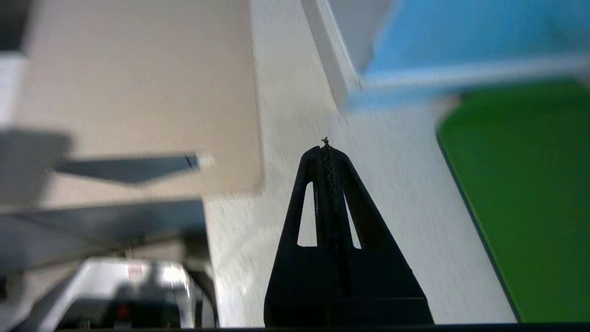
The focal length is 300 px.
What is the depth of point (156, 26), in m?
0.379
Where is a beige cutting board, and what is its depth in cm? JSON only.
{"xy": [140, 86], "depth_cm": 34.2}
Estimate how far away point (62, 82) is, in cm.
33.3
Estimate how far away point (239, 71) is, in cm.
36.9
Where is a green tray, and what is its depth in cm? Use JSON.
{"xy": [515, 134], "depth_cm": 39.3}
